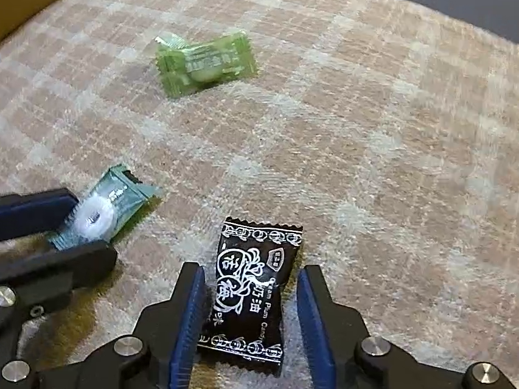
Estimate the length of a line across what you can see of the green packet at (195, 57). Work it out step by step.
Real span ≈ 4.8 cm
Endpoints: (158, 68), (250, 43)
Apparent span = sqrt((250 - 158)^2 + (68 - 43)^2) = 95 px
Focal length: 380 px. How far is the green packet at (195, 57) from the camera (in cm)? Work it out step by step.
Distance = focal length * real span / apparent span = 380 * 4.8 / 95 = 19.2 cm
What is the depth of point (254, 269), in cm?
12.3
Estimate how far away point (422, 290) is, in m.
0.123
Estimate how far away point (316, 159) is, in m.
0.156
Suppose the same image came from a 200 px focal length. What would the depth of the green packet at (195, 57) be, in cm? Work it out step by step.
Distance = focal length * real span / apparent span = 200 * 4.8 / 95 = 10.1 cm
